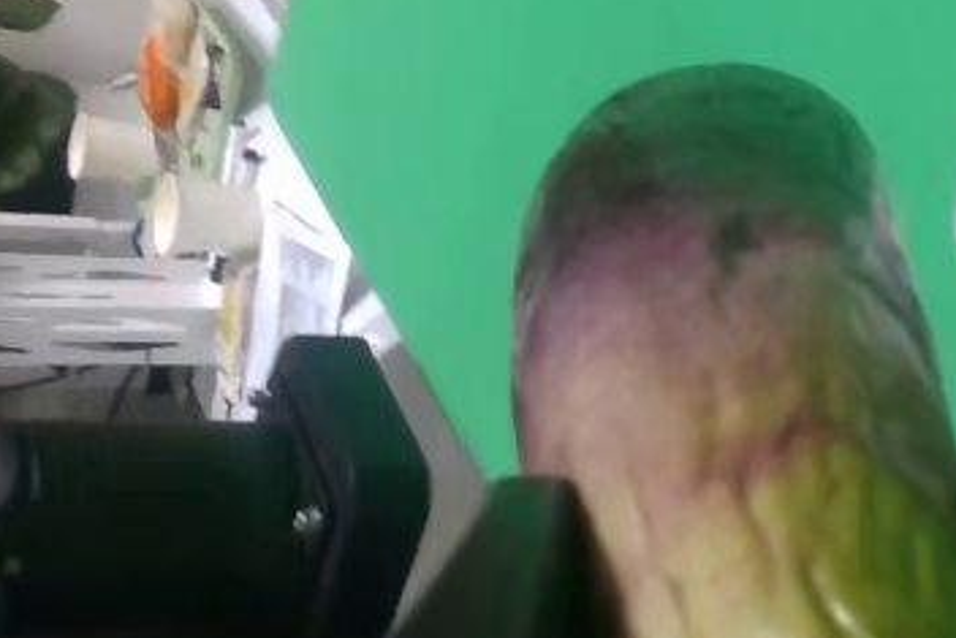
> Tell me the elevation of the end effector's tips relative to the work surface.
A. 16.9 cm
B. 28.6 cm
A
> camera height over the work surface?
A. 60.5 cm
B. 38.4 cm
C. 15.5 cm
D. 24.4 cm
D
